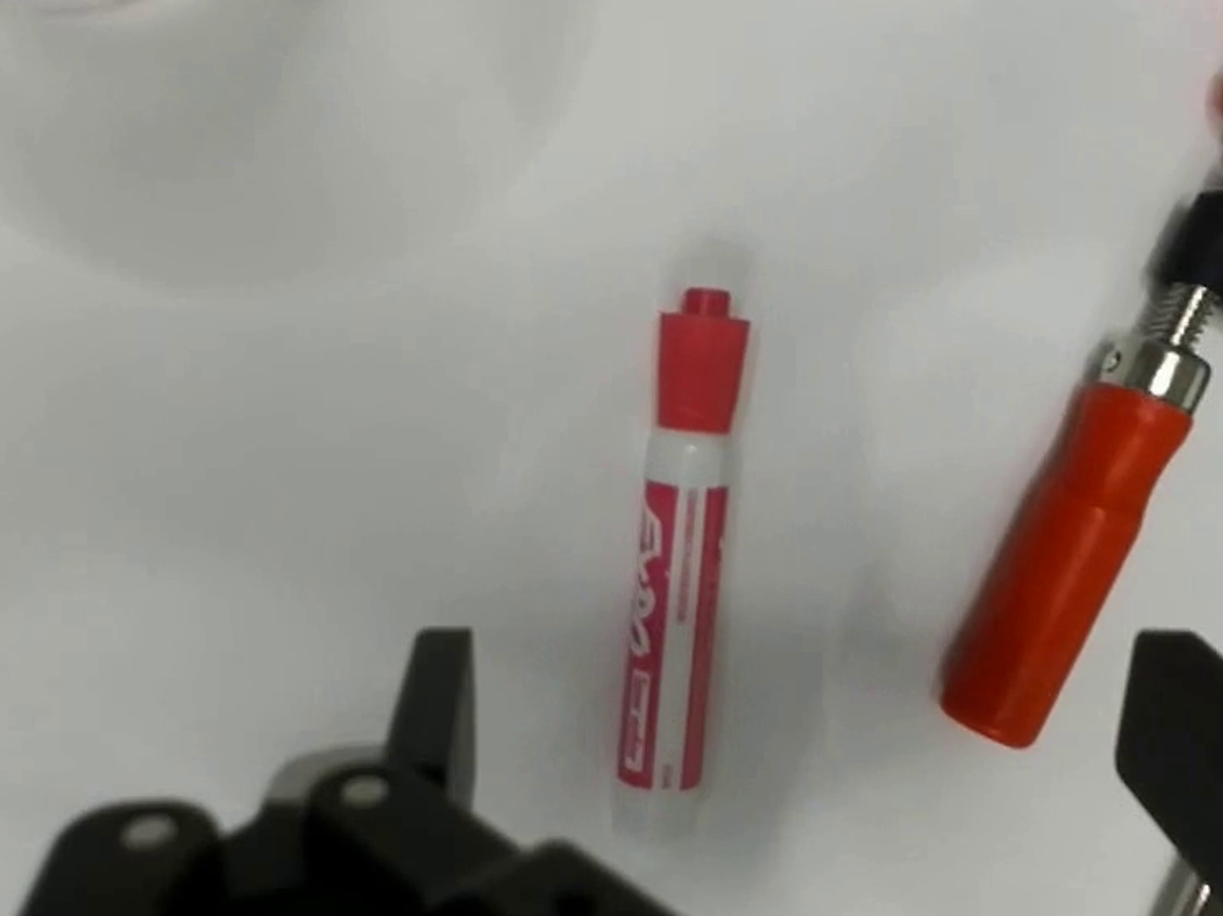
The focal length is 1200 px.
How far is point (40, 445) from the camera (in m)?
0.235
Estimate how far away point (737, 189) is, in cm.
24.9
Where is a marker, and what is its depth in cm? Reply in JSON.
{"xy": [701, 347], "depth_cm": 24.3}
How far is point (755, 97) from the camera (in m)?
0.246
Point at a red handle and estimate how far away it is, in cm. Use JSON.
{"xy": [1081, 519], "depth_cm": 26.0}
